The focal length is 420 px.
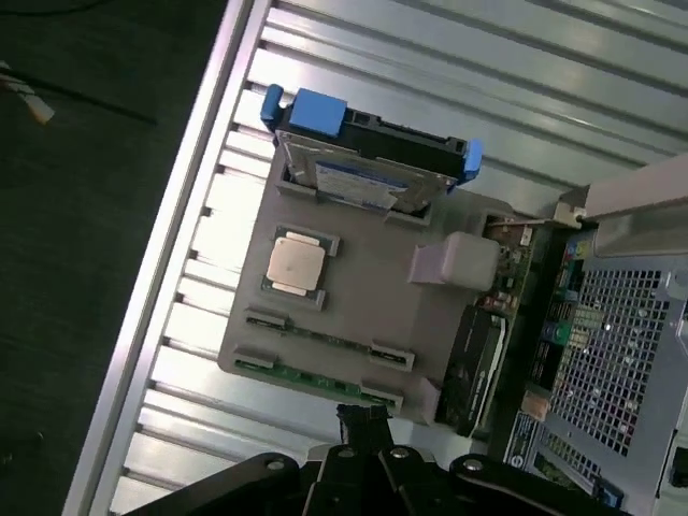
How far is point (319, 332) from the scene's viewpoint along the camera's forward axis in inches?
14.44

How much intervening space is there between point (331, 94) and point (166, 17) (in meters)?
1.168

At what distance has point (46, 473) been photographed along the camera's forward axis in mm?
1180

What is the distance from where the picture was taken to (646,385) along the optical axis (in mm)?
236

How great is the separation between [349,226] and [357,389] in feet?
0.459

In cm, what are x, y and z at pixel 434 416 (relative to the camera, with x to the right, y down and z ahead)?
(7.2, 12.1, 33.1)

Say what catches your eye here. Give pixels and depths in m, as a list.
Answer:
- upright expansion card [472, 364]: 0.305 m
- CPU [296, 264]: 0.355 m
- hard drive [371, 161]: 0.228 m

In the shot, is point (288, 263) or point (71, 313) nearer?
point (288, 263)

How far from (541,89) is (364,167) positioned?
253 mm

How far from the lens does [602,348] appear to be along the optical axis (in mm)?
282

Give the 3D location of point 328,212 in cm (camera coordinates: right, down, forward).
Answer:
(-1.3, -4.4, 37.1)

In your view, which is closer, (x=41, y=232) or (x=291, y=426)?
(x=291, y=426)

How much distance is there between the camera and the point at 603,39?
391mm

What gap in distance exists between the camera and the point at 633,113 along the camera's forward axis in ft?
1.279

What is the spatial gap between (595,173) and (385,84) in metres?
0.210

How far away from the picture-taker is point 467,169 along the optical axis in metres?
0.217

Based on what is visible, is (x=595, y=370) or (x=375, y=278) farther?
(x=375, y=278)

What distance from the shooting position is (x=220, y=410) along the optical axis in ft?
1.219
